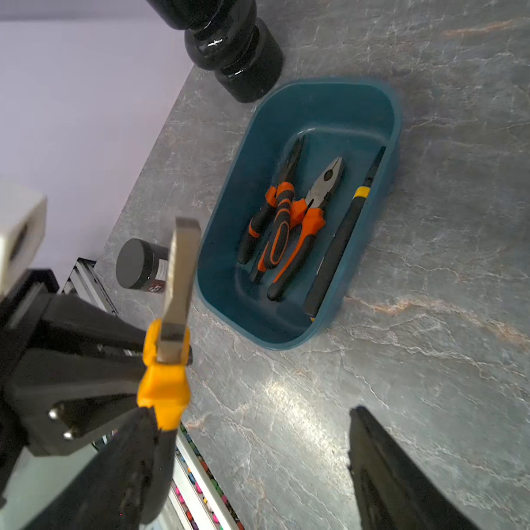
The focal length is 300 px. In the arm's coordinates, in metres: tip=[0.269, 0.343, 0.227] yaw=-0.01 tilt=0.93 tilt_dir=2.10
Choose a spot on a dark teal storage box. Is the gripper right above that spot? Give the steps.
Dark teal storage box: at (347, 113)
Where the gripper would land: (385, 382)
Error right in the image ~ -0.002 m
Error up in the image ~ 0.249 m
Image right, in the arm's axes = (cos(yaw), sin(yaw)) = (cos(-0.01), sin(-0.01)) = (1.000, -0.010)
Image up, in the arm's axes = (-sin(yaw), cos(yaw)) = (0.010, 1.000)
Move = error right * image right + error up * image up = -0.002 * (1.000, -0.010) + 0.249 * (0.010, 1.000) = (0.000, 0.249) m
Goal = tip + move = (0.269, 0.343) + (0.000, 0.249) = (0.269, 0.592) m
Distance to move = sqrt(0.000**2 + 0.249**2) = 0.249 m
Lined up (within 0.02 m)? 0.249 >= 0.02, so no
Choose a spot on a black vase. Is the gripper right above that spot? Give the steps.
Black vase: at (232, 47)
Where the gripper would land: (385, 382)
Error right in the image ~ -0.111 m
Error up in the image ~ 0.347 m
Image right, in the arm's axes = (cos(yaw), sin(yaw)) = (cos(-0.01), sin(-0.01)) = (1.000, -0.010)
Image up, in the arm's axes = (-sin(yaw), cos(yaw)) = (0.010, 1.000)
Move = error right * image right + error up * image up = -0.111 * (1.000, -0.010) + 0.347 * (0.010, 1.000) = (-0.108, 0.348) m
Goal = tip + move = (0.269, 0.343) + (-0.108, 0.348) = (0.161, 0.691) m
Distance to move = sqrt((-0.108)**2 + 0.348**2) = 0.364 m
Lined up (within 0.02 m)? 0.364 >= 0.02, so no
